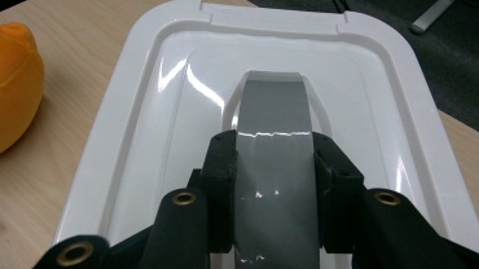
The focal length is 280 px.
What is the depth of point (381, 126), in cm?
19.8
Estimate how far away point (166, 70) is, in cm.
21.3
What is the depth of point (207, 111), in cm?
19.7
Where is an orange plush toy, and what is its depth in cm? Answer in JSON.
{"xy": [7, 66], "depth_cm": 24.5}
